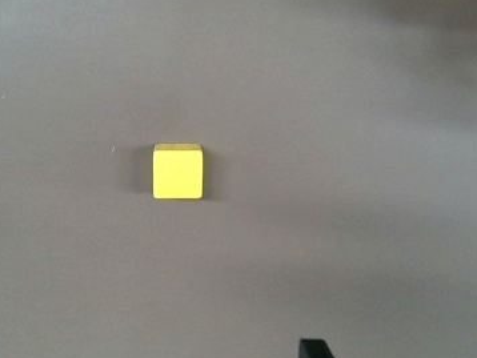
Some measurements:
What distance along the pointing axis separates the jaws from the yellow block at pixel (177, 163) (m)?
Only counting the approach direction, the yellow block at pixel (177, 163) is forward of the fingertip plane by 0.358 m.
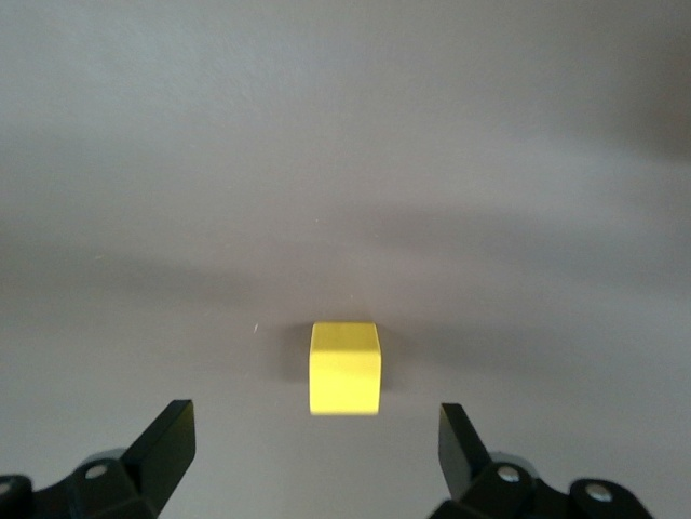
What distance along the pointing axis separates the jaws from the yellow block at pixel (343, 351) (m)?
Only counting the approach direction, the yellow block at pixel (343, 351) is forward of the fingertip plane by 0.122 m.
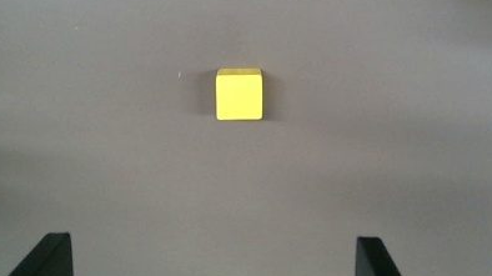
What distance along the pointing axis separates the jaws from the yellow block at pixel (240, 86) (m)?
Only counting the approach direction, the yellow block at pixel (240, 86) is forward of the fingertip plane by 0.360 m.
